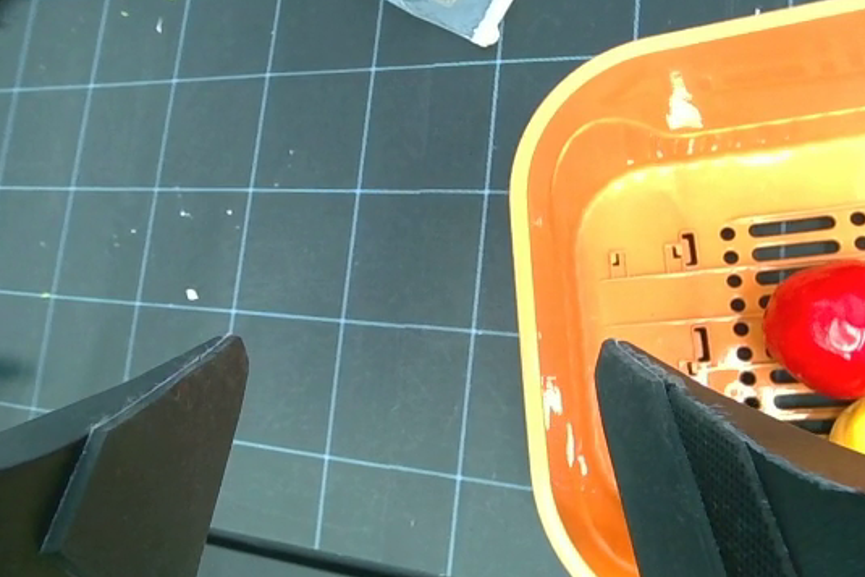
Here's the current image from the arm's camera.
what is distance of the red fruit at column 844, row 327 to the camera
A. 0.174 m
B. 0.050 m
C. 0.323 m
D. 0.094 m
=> C
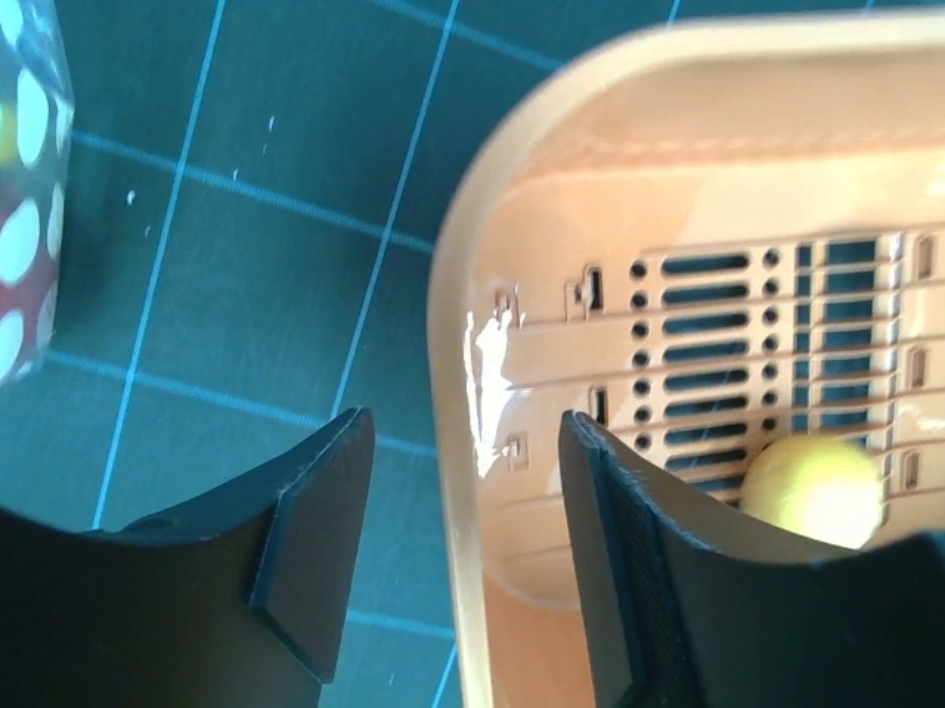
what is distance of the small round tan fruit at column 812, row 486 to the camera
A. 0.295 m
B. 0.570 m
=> A
